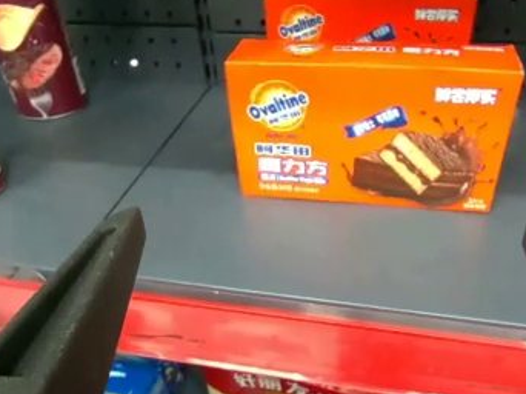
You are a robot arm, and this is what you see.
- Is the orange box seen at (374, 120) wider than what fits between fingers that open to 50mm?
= yes
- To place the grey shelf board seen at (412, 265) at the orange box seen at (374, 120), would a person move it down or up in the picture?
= up
